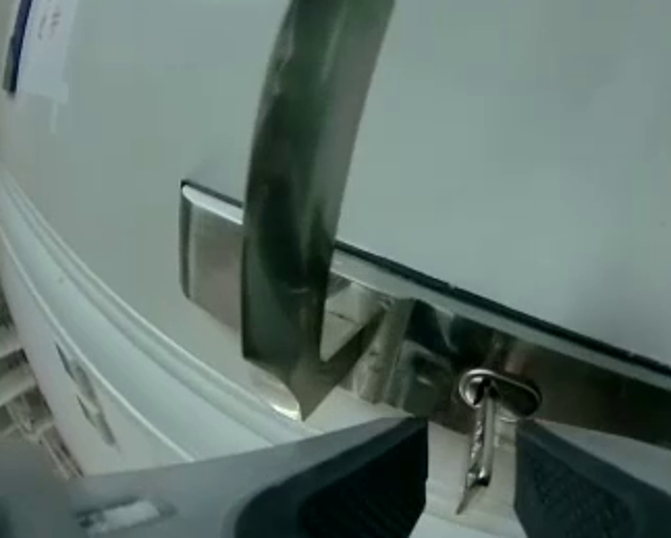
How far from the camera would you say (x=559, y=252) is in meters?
0.09

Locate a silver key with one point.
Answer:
(482, 437)

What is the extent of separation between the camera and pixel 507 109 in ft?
0.29

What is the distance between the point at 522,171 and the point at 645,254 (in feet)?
0.18

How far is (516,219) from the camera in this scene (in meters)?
0.10

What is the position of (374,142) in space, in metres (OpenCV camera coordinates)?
(0.013, -0.048, 0.116)

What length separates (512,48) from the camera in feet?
0.26

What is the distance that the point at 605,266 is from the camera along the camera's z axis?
0.08 m

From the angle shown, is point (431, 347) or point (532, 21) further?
point (431, 347)

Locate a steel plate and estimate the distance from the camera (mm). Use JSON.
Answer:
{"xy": [636, 385], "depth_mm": 79}

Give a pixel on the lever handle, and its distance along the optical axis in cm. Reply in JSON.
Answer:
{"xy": [304, 187], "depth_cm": 7.4}

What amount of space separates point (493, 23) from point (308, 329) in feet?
0.38

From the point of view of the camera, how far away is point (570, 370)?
9.3cm

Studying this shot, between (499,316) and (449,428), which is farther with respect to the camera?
(449,428)

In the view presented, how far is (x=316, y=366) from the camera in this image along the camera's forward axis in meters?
0.11

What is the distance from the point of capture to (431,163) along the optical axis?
0.352 ft

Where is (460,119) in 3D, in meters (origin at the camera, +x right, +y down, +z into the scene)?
(0.040, -0.053, 0.097)

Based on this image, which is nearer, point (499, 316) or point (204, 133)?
point (499, 316)

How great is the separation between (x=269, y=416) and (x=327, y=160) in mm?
189

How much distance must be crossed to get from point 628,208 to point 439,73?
8.3cm
